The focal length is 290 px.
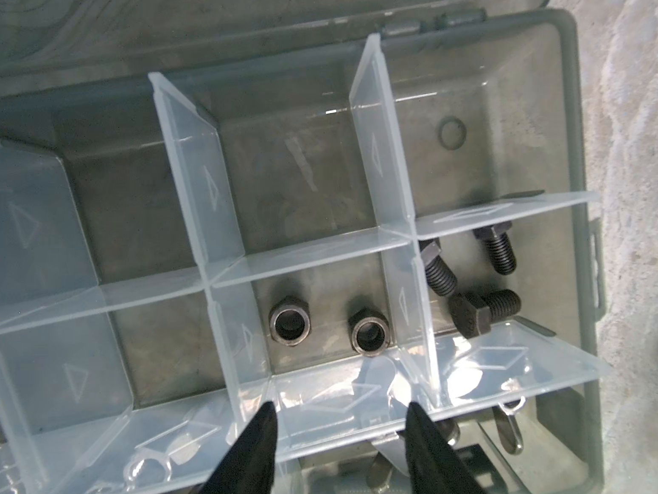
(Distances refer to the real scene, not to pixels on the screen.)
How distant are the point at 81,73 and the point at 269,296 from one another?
13.2 cm

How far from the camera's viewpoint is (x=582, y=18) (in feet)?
0.490

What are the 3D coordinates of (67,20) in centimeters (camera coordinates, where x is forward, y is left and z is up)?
(13.7, 11.9, 9.7)

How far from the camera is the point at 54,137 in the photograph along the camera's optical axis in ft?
0.414

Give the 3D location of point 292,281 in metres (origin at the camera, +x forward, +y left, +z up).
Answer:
(0.154, 0.019, -0.017)

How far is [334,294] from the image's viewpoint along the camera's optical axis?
0.513 feet

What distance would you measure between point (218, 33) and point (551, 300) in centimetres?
19.9

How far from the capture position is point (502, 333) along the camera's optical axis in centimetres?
14.7

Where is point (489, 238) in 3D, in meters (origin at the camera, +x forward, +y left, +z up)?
(0.145, -0.084, 0.004)

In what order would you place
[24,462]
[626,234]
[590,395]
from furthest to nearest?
[626,234]
[590,395]
[24,462]

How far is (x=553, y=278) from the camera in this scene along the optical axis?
0.128 meters

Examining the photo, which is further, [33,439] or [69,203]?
[69,203]

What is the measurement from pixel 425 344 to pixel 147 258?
138mm

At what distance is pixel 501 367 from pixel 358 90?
127mm

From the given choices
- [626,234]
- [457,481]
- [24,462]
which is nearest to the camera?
[457,481]

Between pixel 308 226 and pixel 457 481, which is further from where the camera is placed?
pixel 308 226

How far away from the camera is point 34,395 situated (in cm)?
10.6

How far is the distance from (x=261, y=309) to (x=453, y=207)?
0.117m

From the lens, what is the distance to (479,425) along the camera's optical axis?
16.7cm

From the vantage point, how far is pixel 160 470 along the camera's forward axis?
109mm

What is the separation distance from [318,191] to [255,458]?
0.360 ft

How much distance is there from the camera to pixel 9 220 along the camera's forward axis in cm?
11.1

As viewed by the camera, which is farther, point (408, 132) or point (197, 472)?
point (408, 132)
